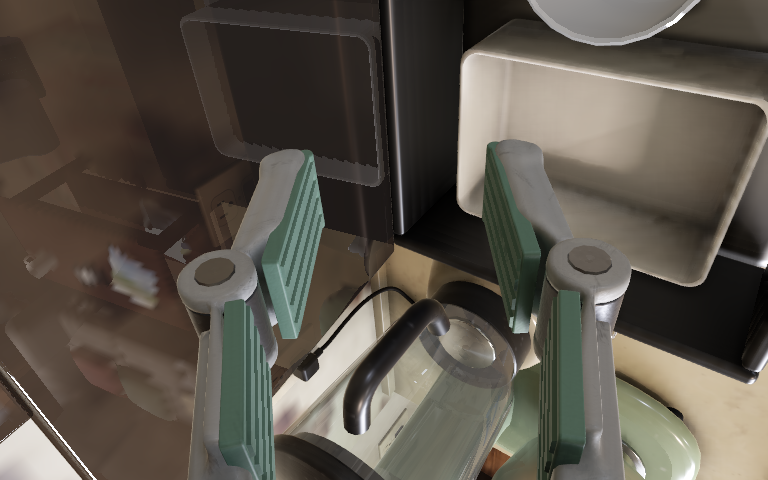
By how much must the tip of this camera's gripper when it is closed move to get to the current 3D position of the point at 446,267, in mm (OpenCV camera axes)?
(54, 32, 368)

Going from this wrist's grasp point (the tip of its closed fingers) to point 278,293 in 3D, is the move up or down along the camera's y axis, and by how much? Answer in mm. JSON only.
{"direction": "down", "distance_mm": 18}

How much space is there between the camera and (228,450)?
7.7 cm

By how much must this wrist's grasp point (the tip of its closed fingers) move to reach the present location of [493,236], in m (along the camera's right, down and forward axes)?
(0.023, 0.006, -0.003)

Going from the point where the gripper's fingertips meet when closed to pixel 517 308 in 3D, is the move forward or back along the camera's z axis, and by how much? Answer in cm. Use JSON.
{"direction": "back", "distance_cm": 2.2}

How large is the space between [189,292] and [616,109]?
29.4 centimetres

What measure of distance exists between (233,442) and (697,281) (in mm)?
283

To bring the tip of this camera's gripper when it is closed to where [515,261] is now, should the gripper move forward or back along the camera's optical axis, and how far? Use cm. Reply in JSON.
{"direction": "back", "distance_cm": 2.8}

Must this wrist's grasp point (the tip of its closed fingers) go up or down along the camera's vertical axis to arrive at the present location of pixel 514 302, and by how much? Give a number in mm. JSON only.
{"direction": "down", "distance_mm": 20}

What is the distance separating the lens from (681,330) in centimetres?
29.0

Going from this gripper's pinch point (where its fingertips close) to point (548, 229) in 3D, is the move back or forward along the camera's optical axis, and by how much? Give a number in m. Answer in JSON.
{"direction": "back", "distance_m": 0.028}

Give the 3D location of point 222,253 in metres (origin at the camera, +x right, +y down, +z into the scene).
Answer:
(-0.032, 0.003, 0.108)

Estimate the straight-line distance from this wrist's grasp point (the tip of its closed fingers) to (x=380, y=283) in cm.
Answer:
67.0

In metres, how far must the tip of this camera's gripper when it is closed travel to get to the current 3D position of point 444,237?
0.23

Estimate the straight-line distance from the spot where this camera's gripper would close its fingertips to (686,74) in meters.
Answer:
0.19

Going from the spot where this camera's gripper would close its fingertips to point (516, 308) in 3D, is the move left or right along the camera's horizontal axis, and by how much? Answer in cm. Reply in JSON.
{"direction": "right", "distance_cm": 2.4}

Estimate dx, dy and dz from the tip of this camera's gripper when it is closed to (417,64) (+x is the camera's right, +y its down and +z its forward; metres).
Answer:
(0.015, -0.093, 0.171)

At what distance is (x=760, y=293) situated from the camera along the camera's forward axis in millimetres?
291

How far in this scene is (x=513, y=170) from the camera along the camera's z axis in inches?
4.92

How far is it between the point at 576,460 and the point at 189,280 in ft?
0.24
